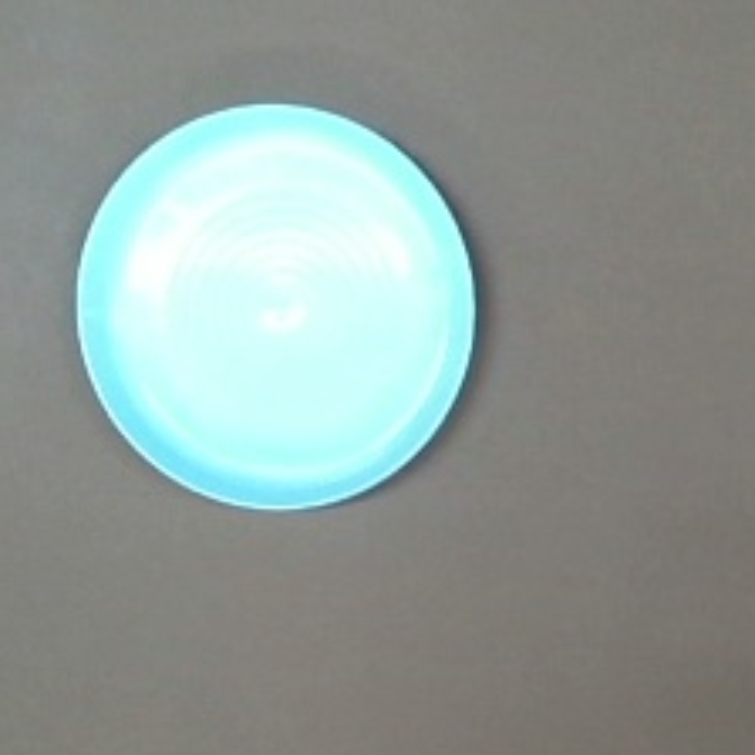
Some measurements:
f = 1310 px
width of the light blue plate:
184 millimetres
